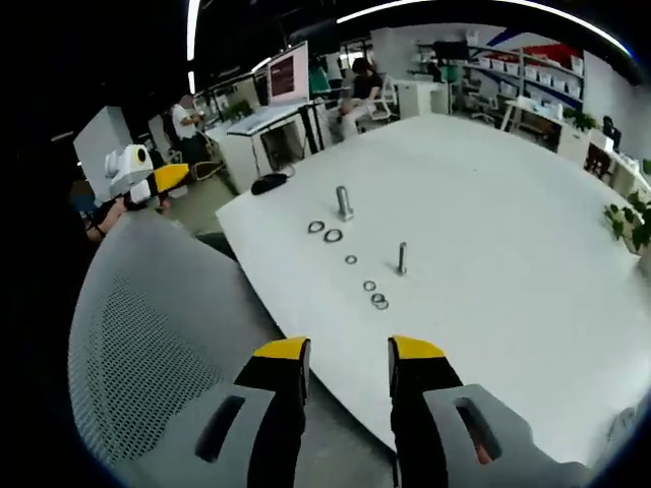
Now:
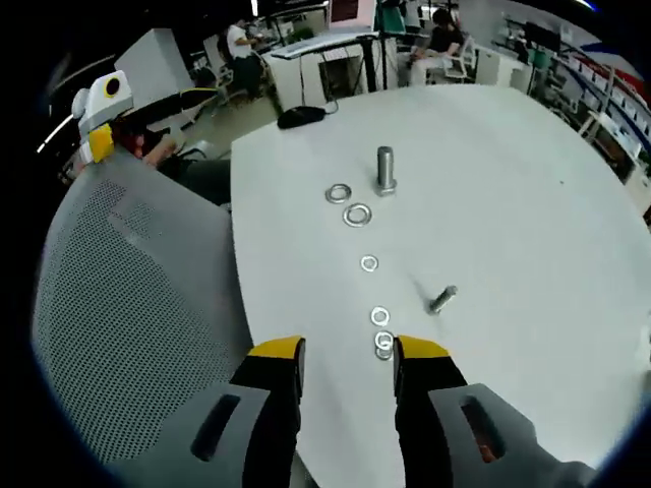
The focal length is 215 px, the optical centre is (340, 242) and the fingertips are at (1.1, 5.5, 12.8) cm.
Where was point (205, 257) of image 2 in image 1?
[225, 299]
